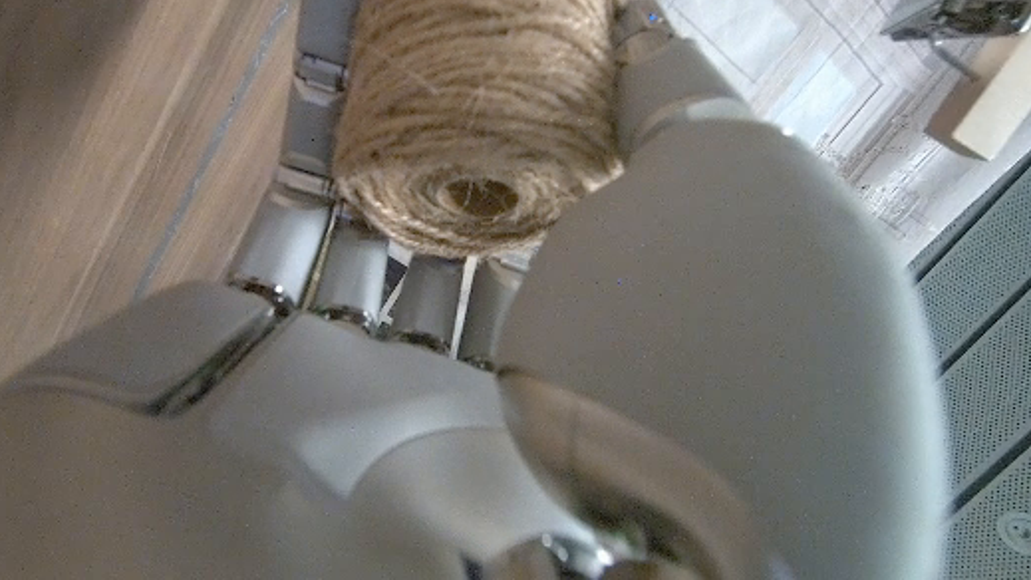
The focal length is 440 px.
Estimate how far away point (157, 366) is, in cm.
6.2
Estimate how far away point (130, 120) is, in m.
0.217
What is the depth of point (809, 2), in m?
0.553
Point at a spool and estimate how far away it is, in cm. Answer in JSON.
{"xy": [481, 54], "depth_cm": 8.6}
